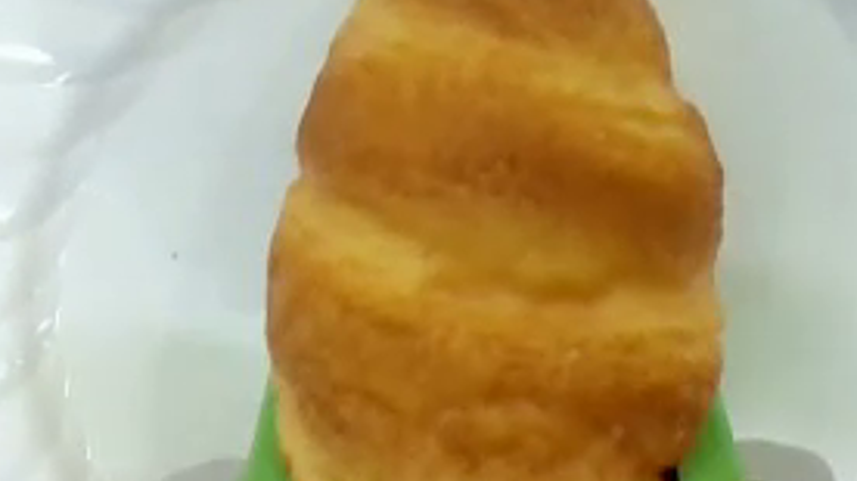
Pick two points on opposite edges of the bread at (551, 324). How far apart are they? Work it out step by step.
Physical span ≈ 4.7 cm
Edge pixels: (268, 324), (718, 324)
Span in the image = 718 - 268 = 450 px
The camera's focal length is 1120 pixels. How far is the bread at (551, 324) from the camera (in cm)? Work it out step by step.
Depth = focal length * physical span / span in the image = 1120 * 4.7 / 450 = 11.7 cm
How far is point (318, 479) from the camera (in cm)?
11.2
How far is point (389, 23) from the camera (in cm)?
11.3
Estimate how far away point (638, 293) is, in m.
0.11
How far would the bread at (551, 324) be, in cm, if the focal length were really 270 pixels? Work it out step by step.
Depth = focal length * physical span / span in the image = 270 * 4.7 / 450 = 2.8 cm
